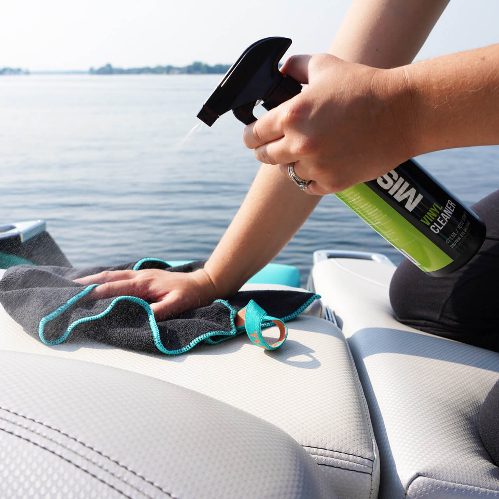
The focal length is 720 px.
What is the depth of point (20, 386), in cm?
40.5
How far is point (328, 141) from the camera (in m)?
0.496
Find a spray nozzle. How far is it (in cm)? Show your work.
Location: (252, 83)
Edges: (204, 122), (290, 44)
Span in pixels = √((290 − 204)² + (122 − 44)²) = 116 px
Physical span ≈ 8.6 cm
Distance from the camera = focal length × physical span / span in pixels = 720 × 8.6 / 116 = 53.4 cm
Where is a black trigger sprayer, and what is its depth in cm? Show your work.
Location: (371, 200)
Edges: (231, 68), (471, 258)
Span in pixels = √((471 − 231)² + (258 − 68)²) = 306 px
Physical span ≈ 24.5 cm
Distance from the camera = focal length × physical span / span in pixels = 720 × 24.5 / 306 = 57.6 cm
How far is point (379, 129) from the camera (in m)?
0.496
